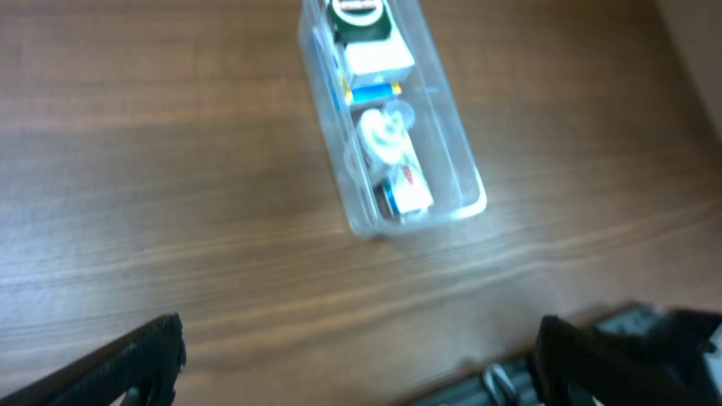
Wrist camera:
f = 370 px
The surface at (553, 167) from the surface at (460, 288), distance?
1. 25.6 cm
2. 12.5 cm
3. 17.9 cm
4. 36.6 cm

1

Tell me how far into the scene the surface at (91, 312) sits, measured from the camera.
1. 69.7 cm
2. 7.7 cm
3. 16.0 cm
4. 33.4 cm

4

What's the depth of the surface at (41, 46) in this frame?
1. 38.0 cm
2. 58.1 cm
3. 16.3 cm
4. 24.9 cm

1

Which would the camera see as farther away: the surface at (376, 277) or the surface at (553, 167)?
1. the surface at (376, 277)
2. the surface at (553, 167)

2

what is distance of the surface at (604, 182) to the camera
1. 58.7 cm
2. 165.5 cm
3. 82.9 cm
4. 117.1 cm

1

I want to know how far the surface at (598, 254) is from the camera.
1. 114.2 cm
2. 78.8 cm
3. 54.4 cm

3

Say the depth of the surface at (460, 288).
1. 99.0 cm
2. 45.8 cm
3. 21.2 cm
4. 9.8 cm

2

